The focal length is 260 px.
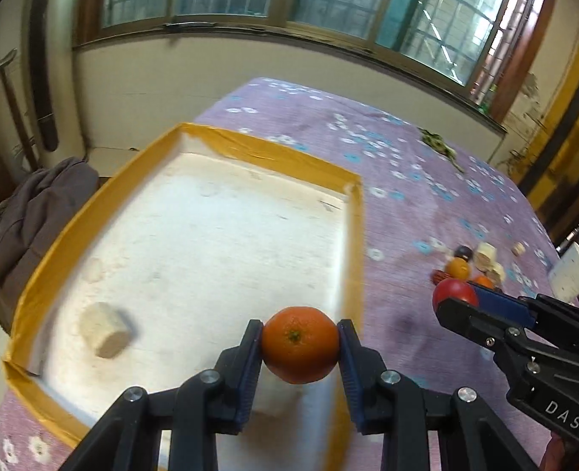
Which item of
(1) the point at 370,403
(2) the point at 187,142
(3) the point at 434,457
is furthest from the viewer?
(2) the point at 187,142

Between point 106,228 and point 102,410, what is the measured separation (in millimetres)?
158

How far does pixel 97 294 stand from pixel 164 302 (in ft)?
0.199

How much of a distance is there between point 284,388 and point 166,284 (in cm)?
12.0

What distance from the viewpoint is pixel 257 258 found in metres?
0.229

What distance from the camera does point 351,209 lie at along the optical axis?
27.8cm

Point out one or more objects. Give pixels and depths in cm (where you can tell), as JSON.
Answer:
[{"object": "white cup", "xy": [573, 272]}, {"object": "tomato", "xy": [453, 292], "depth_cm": 13.0}, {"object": "yellow-rimmed white tray", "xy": [350, 238], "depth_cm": 24.7}]

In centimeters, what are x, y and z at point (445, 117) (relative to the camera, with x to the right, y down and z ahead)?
(82.6, -65.8, 112.2)

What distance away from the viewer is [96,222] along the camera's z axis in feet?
0.602

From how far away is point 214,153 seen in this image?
0.305 metres

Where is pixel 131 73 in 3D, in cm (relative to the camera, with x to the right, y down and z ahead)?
(-93.9, -98.5, 112.1)

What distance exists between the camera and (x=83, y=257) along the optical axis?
17.4 cm

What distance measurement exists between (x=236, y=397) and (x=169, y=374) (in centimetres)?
10.9

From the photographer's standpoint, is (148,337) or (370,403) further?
(148,337)

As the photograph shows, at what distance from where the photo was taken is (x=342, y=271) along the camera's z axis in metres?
0.237

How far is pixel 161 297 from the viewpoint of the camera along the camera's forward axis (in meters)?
0.180

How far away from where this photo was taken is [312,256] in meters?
0.245

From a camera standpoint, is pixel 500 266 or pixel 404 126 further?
pixel 404 126
